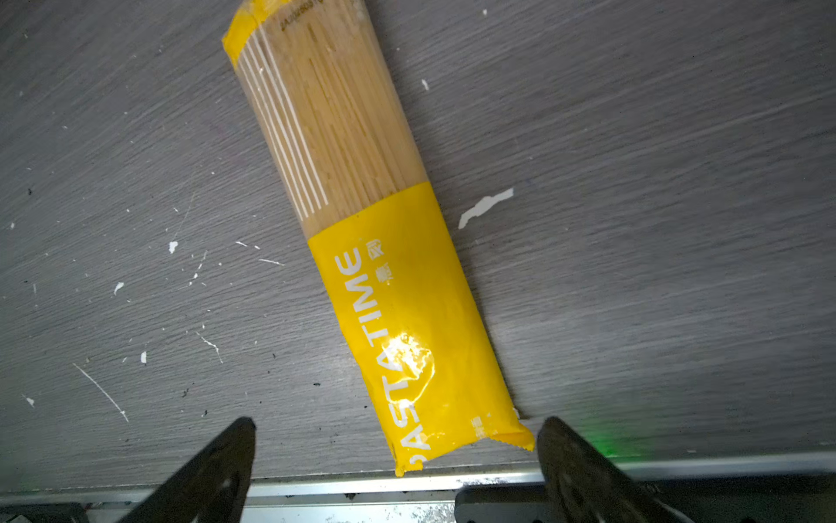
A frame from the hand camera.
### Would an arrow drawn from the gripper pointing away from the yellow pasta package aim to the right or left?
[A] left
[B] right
B

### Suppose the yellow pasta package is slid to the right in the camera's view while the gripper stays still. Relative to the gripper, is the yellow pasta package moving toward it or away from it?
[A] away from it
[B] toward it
B

